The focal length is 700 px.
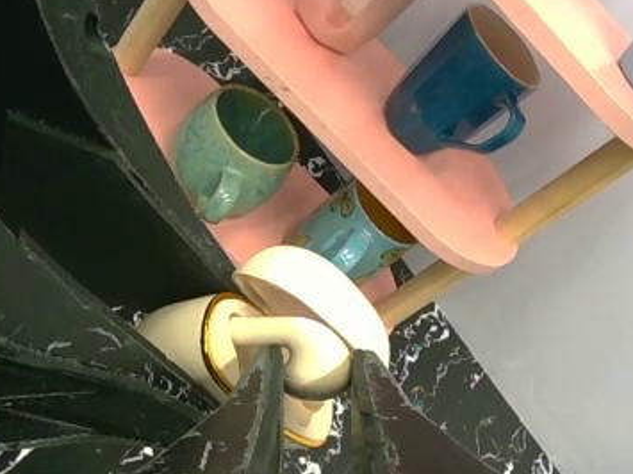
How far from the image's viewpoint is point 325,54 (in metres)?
0.60

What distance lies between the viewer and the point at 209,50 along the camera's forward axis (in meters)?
0.84

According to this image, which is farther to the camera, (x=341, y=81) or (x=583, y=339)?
(x=583, y=339)

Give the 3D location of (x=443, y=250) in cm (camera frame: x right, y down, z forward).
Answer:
(10.2, 1.1, 56.2)

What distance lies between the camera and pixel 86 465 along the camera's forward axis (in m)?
0.48

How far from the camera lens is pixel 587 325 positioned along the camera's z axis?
0.76 m

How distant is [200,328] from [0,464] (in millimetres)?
379

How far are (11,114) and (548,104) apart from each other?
66.6 centimetres

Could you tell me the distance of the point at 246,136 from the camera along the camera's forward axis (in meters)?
0.65

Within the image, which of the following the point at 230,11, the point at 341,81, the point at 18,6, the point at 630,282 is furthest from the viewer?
the point at 630,282

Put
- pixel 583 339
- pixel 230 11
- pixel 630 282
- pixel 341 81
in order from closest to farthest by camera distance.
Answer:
pixel 230 11 < pixel 341 81 < pixel 630 282 < pixel 583 339

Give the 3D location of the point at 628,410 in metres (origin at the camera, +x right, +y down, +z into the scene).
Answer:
(0.349, 0.195, 0.765)

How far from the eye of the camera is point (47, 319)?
103 millimetres

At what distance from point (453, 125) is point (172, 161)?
248mm

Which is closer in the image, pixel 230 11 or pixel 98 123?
pixel 98 123

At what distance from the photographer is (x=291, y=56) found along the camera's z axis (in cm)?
56.3

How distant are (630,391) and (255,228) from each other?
449 mm

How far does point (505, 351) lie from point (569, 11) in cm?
44.2

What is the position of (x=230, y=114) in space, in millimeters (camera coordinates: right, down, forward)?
(-77, -109, 636)

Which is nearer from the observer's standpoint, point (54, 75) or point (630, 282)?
point (54, 75)

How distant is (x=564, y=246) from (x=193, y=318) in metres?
0.67

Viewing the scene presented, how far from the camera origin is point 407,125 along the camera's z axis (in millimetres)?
584

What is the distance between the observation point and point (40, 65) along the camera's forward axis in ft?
0.37
